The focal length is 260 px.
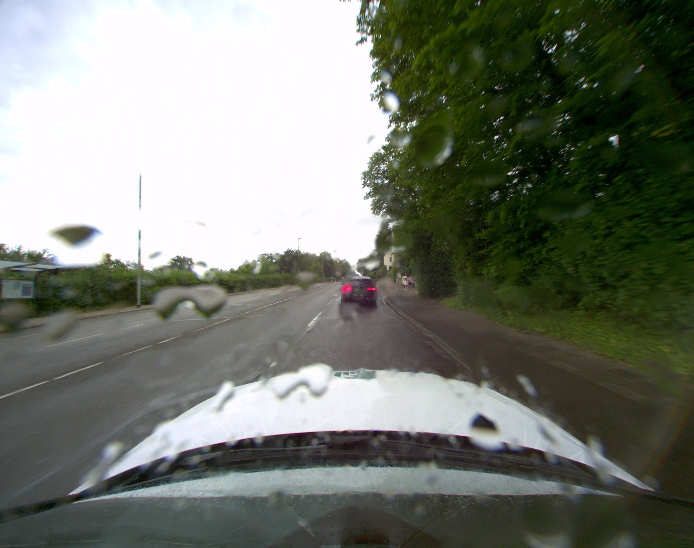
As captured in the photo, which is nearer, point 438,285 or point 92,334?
point 92,334

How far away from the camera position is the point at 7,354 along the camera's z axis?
6.14m

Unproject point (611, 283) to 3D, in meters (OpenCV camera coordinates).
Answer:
(3.93, 0.17, 3.93)

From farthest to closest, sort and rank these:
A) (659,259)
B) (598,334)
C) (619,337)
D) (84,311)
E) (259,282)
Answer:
(259,282) → (84,311) → (598,334) → (619,337) → (659,259)

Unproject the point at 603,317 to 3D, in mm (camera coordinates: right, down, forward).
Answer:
(4491, 792, 4641)

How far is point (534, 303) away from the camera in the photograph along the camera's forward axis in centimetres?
627

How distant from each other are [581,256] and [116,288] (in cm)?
2474

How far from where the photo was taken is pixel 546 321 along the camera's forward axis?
17.9 feet

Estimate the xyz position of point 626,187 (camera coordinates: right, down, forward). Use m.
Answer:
(3.82, -1.17, 3.61)

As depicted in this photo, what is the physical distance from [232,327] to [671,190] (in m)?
9.44

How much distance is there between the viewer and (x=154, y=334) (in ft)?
24.9

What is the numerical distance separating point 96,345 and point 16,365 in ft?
4.74

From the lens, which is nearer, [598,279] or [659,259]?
[659,259]

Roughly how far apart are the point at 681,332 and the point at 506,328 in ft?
10.1

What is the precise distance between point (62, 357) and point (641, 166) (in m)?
10.5

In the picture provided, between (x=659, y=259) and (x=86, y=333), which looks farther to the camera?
(x=86, y=333)

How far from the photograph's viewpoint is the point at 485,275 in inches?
312

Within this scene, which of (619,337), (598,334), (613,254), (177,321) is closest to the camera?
(613,254)

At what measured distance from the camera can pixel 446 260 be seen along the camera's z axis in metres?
14.4

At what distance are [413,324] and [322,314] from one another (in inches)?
159

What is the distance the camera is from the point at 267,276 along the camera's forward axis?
44718 millimetres

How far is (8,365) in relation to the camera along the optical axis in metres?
5.14

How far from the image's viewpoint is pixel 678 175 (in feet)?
10.4
